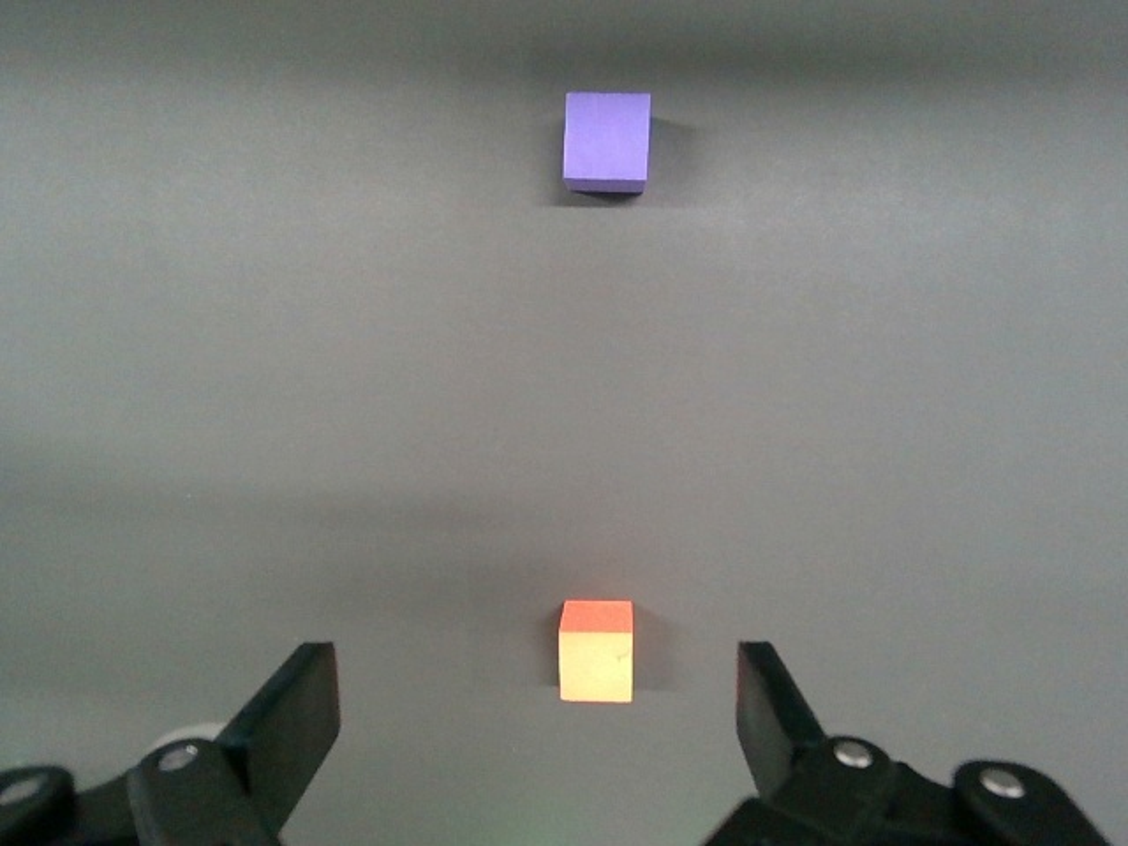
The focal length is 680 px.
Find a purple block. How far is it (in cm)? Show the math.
Pixel: (605, 124)
Edges: (564, 140), (646, 144)
Span in pixels = sqrt((646 - 564)^2 + (144 - 140)^2) = 82 px
Actual span: about 6.0 cm
Distance = focal length * actual span / span in pixels = 680 * 6.0 / 82 = 49.8 cm
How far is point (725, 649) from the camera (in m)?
0.61
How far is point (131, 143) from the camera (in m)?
0.57
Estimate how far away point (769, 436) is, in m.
0.58
